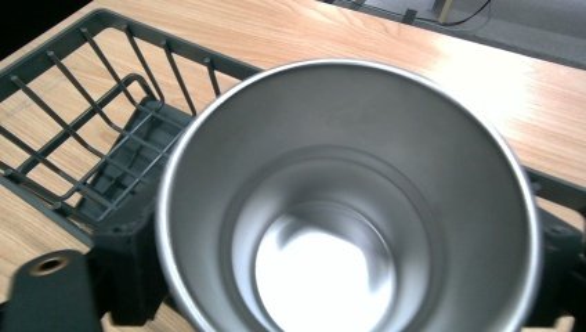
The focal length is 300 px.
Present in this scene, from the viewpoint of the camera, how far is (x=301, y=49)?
29.4cm

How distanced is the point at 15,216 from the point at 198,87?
16.5 cm

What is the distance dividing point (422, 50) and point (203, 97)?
0.689 feet

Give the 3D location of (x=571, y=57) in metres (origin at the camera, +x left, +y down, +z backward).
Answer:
(-1.104, -0.428, -1.184)

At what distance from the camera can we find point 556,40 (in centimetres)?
123.7

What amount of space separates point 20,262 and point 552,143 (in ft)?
1.254

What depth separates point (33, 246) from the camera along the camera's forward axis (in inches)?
7.82

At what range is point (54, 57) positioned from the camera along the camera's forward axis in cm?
14.8

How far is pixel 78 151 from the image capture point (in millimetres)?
238

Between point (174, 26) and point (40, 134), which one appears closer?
point (40, 134)

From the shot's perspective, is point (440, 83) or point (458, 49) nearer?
point (440, 83)

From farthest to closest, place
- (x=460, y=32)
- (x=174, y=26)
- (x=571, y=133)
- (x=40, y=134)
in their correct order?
1. (x=460, y=32)
2. (x=174, y=26)
3. (x=40, y=134)
4. (x=571, y=133)

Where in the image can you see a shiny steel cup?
(344, 208)

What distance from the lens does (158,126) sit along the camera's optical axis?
243mm

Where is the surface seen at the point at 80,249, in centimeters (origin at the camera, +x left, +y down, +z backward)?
(13.8, 5.5, -19.4)

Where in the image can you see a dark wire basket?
(104, 103)

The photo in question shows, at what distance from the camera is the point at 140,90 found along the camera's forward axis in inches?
10.65

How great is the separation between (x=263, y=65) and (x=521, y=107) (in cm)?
22.5

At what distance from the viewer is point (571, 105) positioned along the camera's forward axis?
24.3 centimetres
